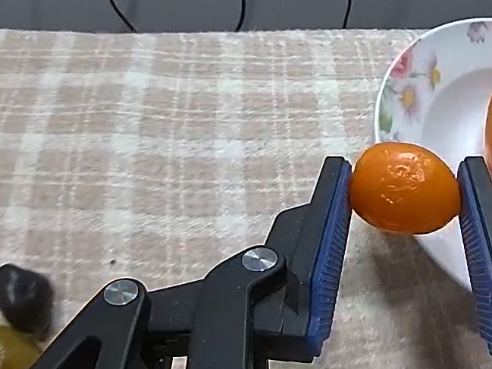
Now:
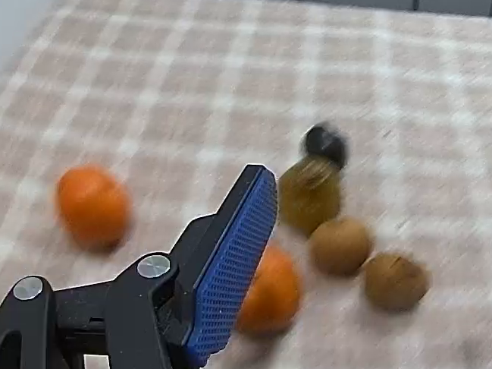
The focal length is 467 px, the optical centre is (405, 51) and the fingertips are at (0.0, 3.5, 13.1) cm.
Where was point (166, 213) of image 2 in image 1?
out of view
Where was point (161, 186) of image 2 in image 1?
out of view
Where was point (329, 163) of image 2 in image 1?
[8, 340]
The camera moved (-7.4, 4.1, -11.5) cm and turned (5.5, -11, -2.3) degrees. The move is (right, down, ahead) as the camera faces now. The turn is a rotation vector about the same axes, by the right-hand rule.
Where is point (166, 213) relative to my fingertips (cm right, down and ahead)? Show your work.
Same point in image 1: out of view, so can't triangulate
Depth by eye ≈ 19.2 cm
Right of the camera ≈ -11.4 cm
Down from the camera ≈ 7.7 cm
Offset = (right, down, depth) − fingertips = (-11.4, 7.7, 19.2) − (0.0, 3.5, 13.1) = (-11.4, 4.2, 6.1) cm
Between the fingers? no
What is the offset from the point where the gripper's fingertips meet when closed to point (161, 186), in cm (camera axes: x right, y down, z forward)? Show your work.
Same point in image 1: out of view, so can't triangulate
Depth by eye ≈ 20.4 cm
Right of the camera ≈ -12.2 cm
Down from the camera ≈ 6.7 cm
Offset = (right, down, depth) − fingertips = (-12.2, 6.7, 20.4) − (0.0, 3.5, 13.1) = (-12.2, 3.2, 7.3) cm
Between the fingers? no
